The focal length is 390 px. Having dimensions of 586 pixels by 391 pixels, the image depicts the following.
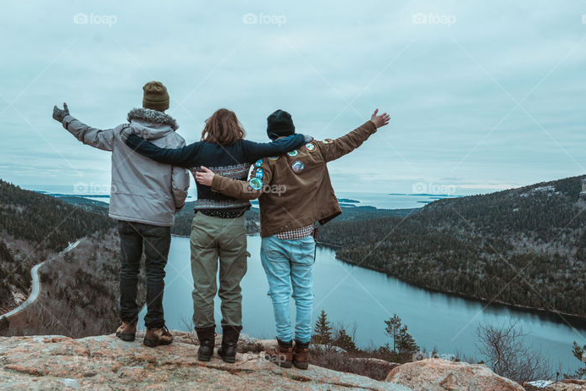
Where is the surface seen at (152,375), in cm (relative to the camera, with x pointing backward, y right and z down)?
(-354, -137, 174)

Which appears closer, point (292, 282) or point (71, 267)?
point (292, 282)

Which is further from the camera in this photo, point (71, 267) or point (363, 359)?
point (71, 267)

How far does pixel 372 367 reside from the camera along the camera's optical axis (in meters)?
11.3

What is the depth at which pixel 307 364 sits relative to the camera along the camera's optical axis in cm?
457

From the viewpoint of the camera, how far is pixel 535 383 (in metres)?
7.60

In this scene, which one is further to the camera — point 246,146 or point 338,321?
point 338,321

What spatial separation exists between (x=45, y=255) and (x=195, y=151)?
5933 centimetres

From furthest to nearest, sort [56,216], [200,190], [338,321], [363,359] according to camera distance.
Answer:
[56,216]
[338,321]
[363,359]
[200,190]

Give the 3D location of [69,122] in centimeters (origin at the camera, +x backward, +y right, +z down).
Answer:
(-387, -239, -78)

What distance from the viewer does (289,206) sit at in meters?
4.11

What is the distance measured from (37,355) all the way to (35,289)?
39034mm

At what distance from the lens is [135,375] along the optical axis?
3.47 m

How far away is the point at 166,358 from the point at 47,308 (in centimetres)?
3348

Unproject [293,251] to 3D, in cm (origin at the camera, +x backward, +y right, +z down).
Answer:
(-409, -1, 60)

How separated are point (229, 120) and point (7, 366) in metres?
3.17

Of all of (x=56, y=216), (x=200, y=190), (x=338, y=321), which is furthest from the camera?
(x=56, y=216)

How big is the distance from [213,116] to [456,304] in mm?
74294

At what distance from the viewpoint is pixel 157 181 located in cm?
402

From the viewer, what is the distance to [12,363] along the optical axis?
132 inches

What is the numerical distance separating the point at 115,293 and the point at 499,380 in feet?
166

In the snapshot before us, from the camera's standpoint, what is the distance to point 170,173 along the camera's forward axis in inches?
161

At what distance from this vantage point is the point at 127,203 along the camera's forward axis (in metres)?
3.92
